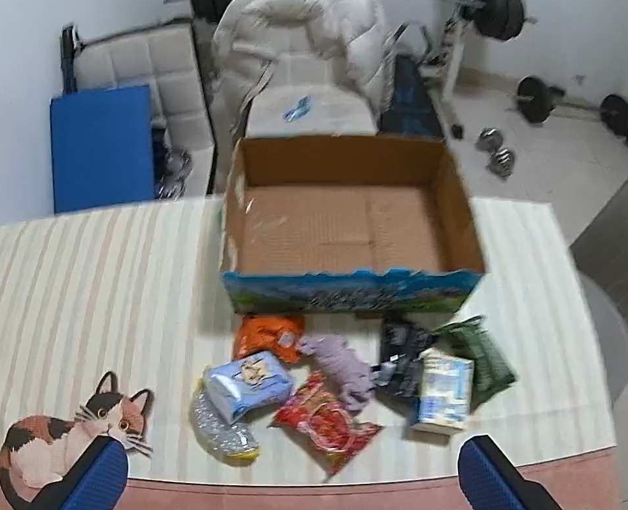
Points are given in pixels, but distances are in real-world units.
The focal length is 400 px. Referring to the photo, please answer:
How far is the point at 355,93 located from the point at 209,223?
0.962 m

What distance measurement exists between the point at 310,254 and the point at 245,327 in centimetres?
16.2

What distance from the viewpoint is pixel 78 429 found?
469mm

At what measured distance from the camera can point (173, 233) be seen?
2.181ft

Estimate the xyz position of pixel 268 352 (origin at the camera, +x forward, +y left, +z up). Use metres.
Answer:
(0.523, 0.060, -0.130)

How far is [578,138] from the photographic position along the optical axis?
6.852 ft

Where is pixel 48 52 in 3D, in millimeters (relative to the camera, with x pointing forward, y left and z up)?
(858, 724, 616)

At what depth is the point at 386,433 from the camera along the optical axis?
489 mm

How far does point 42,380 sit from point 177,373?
9.33 inches

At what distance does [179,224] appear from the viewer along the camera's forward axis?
67.5 centimetres

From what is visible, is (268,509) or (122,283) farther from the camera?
(122,283)

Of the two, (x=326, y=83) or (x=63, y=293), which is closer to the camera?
(x=63, y=293)

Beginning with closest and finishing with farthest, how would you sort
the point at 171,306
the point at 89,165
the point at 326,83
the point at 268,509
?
the point at 268,509
the point at 171,306
the point at 89,165
the point at 326,83

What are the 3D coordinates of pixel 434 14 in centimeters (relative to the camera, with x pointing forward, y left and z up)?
(185.0, -65.8, 133.9)

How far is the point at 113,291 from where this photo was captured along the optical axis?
599mm

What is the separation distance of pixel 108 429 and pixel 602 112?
3176 millimetres

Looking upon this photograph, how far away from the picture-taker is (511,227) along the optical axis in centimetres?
69.9

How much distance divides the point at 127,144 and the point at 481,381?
102.5cm

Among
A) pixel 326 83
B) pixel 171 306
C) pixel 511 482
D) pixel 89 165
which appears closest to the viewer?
pixel 511 482

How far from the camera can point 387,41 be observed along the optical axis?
1304 mm

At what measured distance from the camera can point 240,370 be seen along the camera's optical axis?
0.486 metres

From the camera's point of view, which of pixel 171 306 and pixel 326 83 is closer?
pixel 171 306

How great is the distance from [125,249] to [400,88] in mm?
1614
